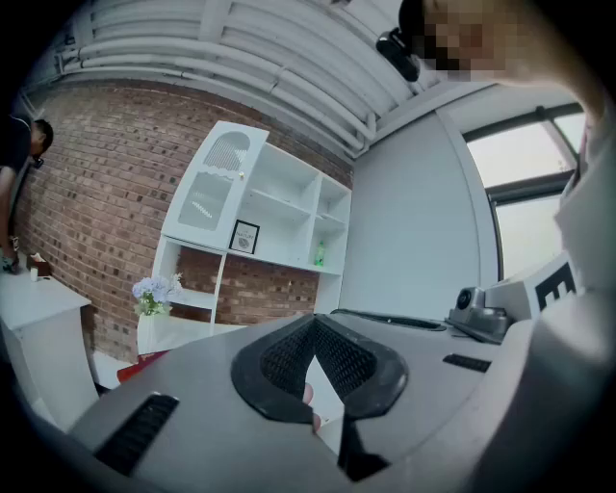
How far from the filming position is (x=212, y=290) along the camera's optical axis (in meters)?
0.768

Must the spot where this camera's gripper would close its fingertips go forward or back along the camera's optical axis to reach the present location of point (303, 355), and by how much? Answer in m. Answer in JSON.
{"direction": "back", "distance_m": 0.023}

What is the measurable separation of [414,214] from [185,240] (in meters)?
1.343

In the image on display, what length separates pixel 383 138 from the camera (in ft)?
4.169

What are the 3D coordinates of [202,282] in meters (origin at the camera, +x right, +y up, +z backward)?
(-0.642, -0.234, -0.743)

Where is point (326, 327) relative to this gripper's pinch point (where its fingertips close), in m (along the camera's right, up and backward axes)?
(0.004, -0.003, 0.020)

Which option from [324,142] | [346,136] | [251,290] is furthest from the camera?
[324,142]

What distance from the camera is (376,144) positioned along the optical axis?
52.71 inches

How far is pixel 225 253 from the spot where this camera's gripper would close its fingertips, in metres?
0.607

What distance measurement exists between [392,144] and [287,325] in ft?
5.631

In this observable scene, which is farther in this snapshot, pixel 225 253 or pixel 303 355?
pixel 225 253

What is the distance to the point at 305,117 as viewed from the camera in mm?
1096

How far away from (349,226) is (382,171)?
24.57 inches

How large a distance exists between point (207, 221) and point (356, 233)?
3.818 ft

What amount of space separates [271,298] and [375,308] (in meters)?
0.758

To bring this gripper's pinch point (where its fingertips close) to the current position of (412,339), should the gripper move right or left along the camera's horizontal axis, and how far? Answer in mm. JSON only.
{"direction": "right", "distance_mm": 50}

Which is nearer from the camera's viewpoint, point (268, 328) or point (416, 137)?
point (268, 328)

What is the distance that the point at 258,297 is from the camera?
0.919 metres

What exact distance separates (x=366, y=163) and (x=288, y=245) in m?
1.262

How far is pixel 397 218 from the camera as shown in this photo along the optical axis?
1.005 metres

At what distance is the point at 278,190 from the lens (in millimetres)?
994

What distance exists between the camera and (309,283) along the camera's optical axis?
1139 millimetres

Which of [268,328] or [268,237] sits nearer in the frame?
[268,328]

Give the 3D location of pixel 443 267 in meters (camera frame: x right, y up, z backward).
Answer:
(0.791, -0.139, -0.676)

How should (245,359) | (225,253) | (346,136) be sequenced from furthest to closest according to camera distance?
(346,136) > (225,253) > (245,359)

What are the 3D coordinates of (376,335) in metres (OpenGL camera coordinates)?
(0.039, -0.054, -0.073)

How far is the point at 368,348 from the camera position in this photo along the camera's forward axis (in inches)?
2.38
